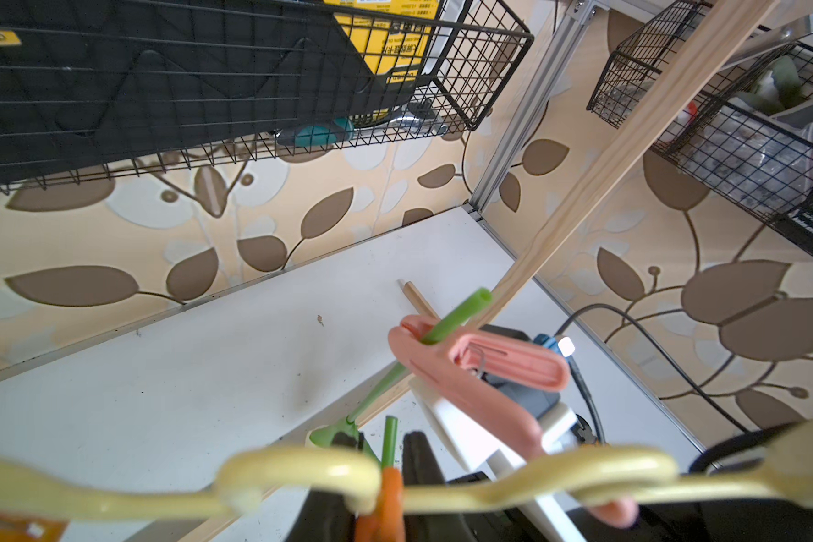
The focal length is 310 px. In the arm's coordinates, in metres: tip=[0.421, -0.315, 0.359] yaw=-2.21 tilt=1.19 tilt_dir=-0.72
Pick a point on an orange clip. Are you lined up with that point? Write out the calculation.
Orange clip: at (382, 505)
Going straight down, the gripper lands at: (317, 527)
Gap right in the picture ~ -0.004 m
Gap up in the picture ~ -0.016 m, ignoring height (the point only appears above the landing spot because of the viewpoint)
Picture right, in the arm's axes = (cos(yaw), sin(yaw)) = (cos(-2.21), sin(-2.21)) = (-0.597, -0.803)
Picture up, in the arm's axes = (-sin(yaw), cos(yaw)) = (0.803, -0.597)
Move = gap right * picture right + gap up * picture up = -0.004 * (-0.597, -0.803) + (-0.016) * (0.803, -0.597) = (-0.010, 0.013) m
Target = tip + move = (0.421, -0.315) + (-0.010, 0.013) = (0.411, -0.302) m
Distance to move = sqrt((-0.010)**2 + 0.013**2) = 0.016 m
Lined up (within 0.02 m)? 0.016 < 0.02, so yes
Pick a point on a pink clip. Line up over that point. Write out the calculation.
Pink clip: at (478, 366)
Going straight down, the gripper lands at: (317, 527)
Gap right in the picture ~ 0.041 m
Gap up in the picture ~ 0.030 m
Picture right, in the arm's axes = (cos(yaw), sin(yaw)) = (cos(-2.21), sin(-2.21)) = (-0.597, -0.803)
Picture up, in the arm's axes = (-sin(yaw), cos(yaw)) = (0.803, -0.597)
Move = gap right * picture right + gap up * picture up = 0.041 * (-0.597, -0.803) + 0.030 * (0.803, -0.597) = (0.000, -0.051) m
Target = tip + move = (0.421, -0.315) + (0.000, -0.051) = (0.421, -0.366) m
Distance to move = sqrt(0.000**2 + (-0.051)**2) = 0.051 m
Lined up already (within 0.02 m)? 0.051 >= 0.02, so no
